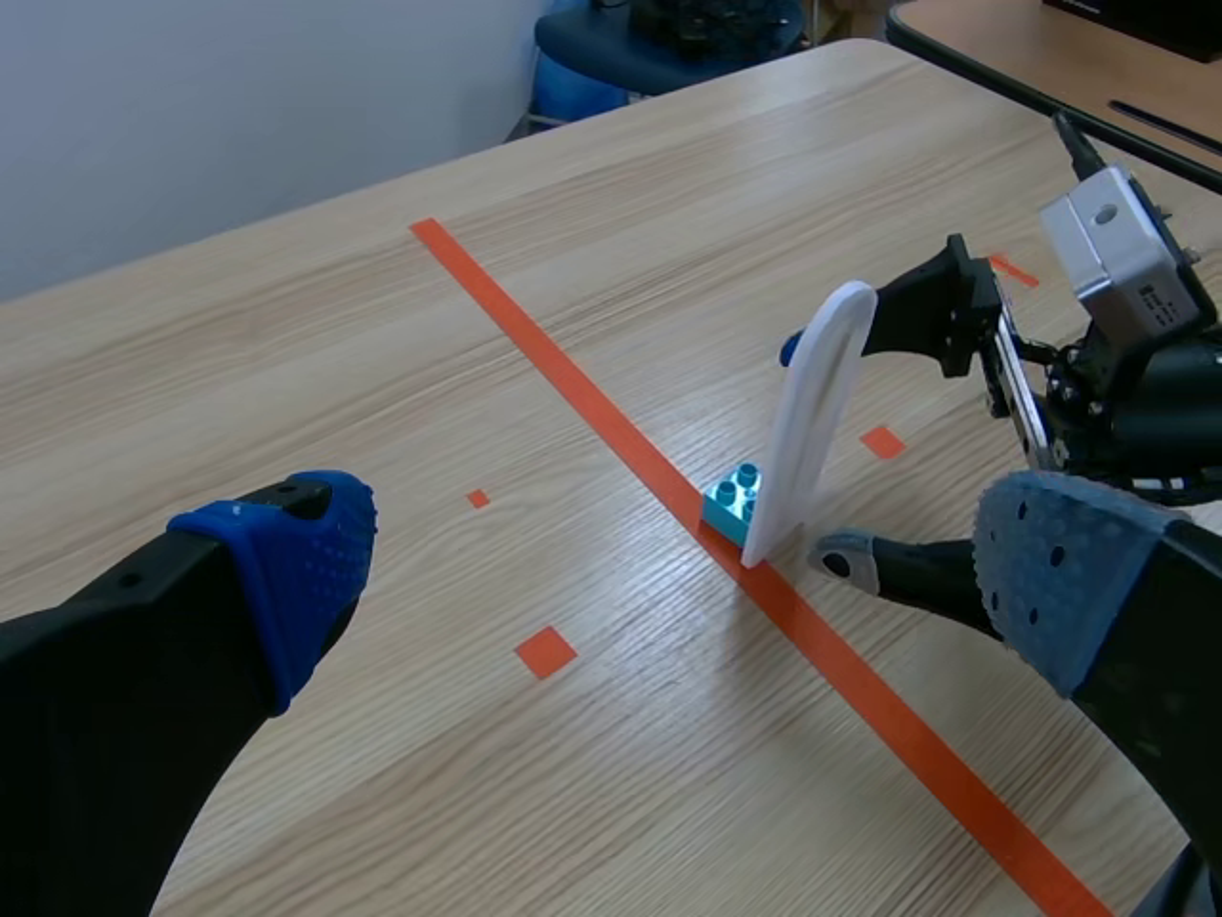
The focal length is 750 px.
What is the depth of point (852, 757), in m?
0.30
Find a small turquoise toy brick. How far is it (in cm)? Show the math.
Pixel: (732, 497)
Edge pixels: (721, 531), (737, 466)
Apparent size = sqrt((737 - 721)^2 + (531 - 466)^2) = 67 px
Real size ≈ 3.2 cm
Distance = focal length * real size / apparent size = 750 * 3.2 / 67 = 35.8 cm
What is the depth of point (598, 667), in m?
0.32
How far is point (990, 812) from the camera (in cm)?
28.9
